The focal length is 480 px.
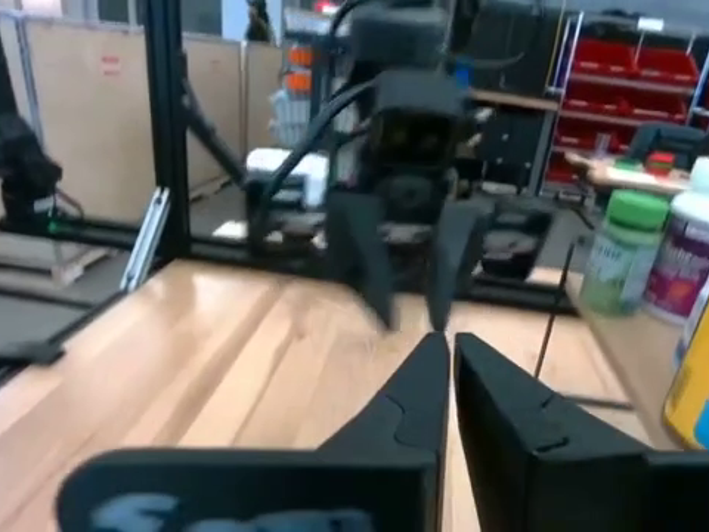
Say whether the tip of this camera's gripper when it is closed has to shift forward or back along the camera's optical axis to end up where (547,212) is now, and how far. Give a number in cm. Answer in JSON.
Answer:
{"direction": "forward", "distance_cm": 18.5}

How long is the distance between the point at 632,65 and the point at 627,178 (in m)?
1.927

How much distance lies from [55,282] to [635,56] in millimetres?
4068

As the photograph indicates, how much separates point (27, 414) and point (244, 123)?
3.768m

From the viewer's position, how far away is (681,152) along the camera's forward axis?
2520 millimetres

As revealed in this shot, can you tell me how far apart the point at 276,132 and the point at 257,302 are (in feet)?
7.052

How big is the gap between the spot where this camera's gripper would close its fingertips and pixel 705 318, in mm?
201

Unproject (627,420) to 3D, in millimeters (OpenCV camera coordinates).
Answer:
(287, 163, 474)

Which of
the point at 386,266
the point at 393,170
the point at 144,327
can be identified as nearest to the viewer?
the point at 386,266

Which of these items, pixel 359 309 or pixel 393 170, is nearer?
pixel 393 170

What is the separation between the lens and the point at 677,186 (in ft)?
6.881

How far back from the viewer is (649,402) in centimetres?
27.3

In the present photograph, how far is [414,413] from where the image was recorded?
0.066m

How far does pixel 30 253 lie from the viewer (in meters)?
2.244

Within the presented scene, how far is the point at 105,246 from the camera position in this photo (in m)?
0.765

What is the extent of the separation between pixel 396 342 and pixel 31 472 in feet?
1.183

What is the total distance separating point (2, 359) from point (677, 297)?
0.618m

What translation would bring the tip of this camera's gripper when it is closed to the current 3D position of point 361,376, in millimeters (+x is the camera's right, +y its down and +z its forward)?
(-13, 99, 408)

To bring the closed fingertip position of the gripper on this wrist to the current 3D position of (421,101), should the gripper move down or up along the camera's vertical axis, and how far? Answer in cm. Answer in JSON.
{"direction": "up", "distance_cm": 10.9}

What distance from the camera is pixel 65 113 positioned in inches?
81.60

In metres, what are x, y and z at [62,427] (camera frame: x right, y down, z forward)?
(-0.244, 0.137, 0.426)

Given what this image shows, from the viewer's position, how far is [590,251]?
0.391 meters

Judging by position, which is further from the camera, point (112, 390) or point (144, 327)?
point (144, 327)

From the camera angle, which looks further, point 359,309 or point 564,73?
point 564,73

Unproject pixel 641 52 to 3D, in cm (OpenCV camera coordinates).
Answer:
(221.0, -164.6, 346.2)

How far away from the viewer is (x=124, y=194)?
254.5 cm

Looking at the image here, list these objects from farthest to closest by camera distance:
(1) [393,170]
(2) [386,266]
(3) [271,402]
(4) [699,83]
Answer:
(4) [699,83]
(3) [271,402]
(1) [393,170]
(2) [386,266]
